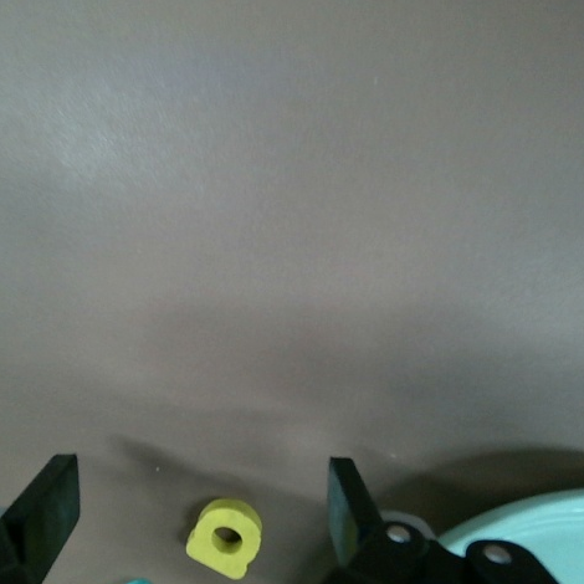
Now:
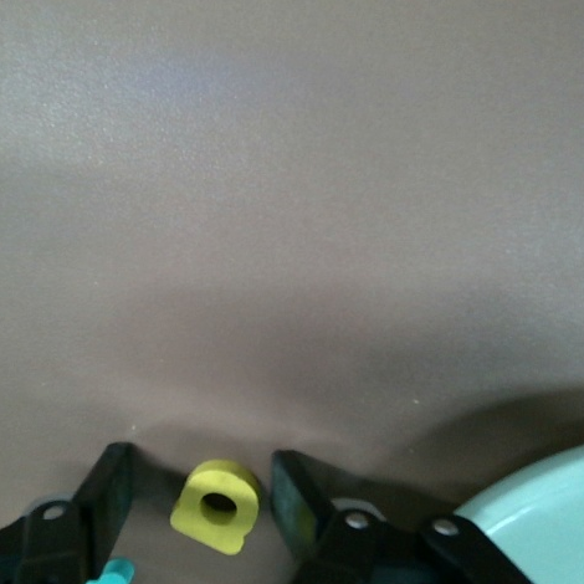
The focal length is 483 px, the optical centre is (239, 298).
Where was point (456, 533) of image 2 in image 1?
on the gripper
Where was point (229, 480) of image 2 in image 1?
[236, 517]
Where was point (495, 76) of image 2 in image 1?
[459, 194]
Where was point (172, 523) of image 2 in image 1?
[187, 552]
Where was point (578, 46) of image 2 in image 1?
[524, 173]
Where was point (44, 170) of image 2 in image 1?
[89, 257]
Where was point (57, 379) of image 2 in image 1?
[94, 428]
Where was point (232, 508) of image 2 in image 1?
[238, 540]
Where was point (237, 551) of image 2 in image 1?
[242, 576]
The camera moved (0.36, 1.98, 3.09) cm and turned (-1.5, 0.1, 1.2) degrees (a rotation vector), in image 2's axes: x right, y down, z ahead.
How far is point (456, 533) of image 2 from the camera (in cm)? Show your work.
Same point in image 1: it moves with the camera, so can't triangulate
Estimated depth: about 10.6 cm
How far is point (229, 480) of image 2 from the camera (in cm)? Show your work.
Same point in image 1: (236, 517)
Lens distortion: small
Without the rotation = (236, 517) rotated by (1.5, -0.1, -1.2) degrees = (240, 502)
Shift in y = 502 - 480 = 22 px
Pixels from centre = 502 - 298 = 204 px
Depth = (focal length * move down - pixels from centre * move ahead) / shift = (483 * 1.98 - 204 * 3.09) / 22 = (956.34 - 630.36) / 22 = 325.98 / 22 = 14.8 cm
